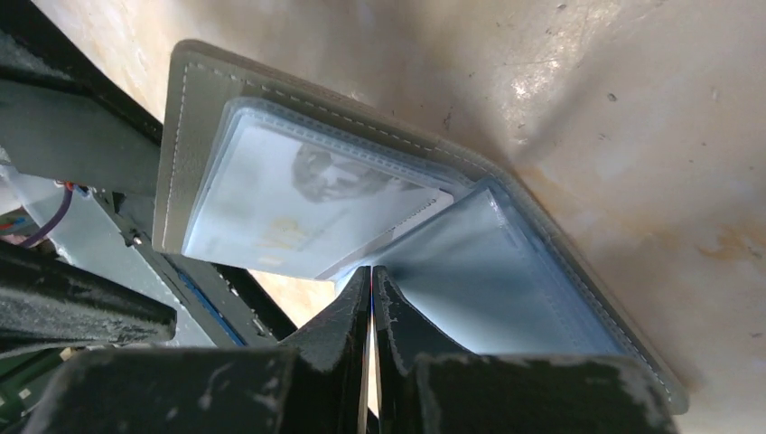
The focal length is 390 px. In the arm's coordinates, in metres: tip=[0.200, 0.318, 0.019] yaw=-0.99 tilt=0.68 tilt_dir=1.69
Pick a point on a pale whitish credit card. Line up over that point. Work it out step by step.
Pale whitish credit card: pixel (299, 205)
Where the gripper would land: (384, 262)
Offset right in the image ≈ -0.006 m
Offset up in the image ≈ 0.041 m
Image right, in the arm's axes = (cos(yaw), sin(yaw)) = (cos(-0.99), sin(-0.99)) = (0.549, -0.836)
Image up, in the arm's axes = (-sin(yaw), cos(yaw)) = (0.836, 0.549)
Move = offset right · image right + offset up · image up = -0.006 · (0.549, -0.836) + 0.041 · (0.836, 0.549) = (0.031, 0.028) m
Goal = tip + move = (0.200, 0.318) + (0.031, 0.028) = (0.231, 0.346) m
Length of the move = √(0.031² + 0.028²) = 0.042 m
Lined up before the move (within 0.02 m)? 0.042 ≥ 0.02, so no
